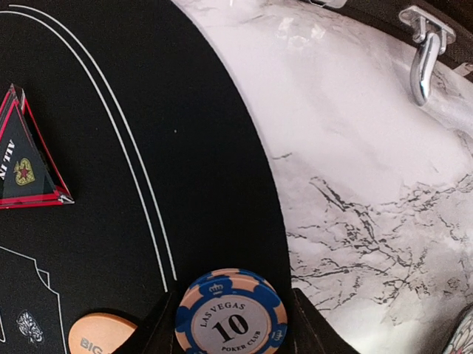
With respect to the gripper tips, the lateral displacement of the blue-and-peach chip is 1 mm to the left.
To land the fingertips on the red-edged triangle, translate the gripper 93 mm to the left, 55 mm up and 22 mm forward.
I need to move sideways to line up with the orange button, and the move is 59 mm to the left.
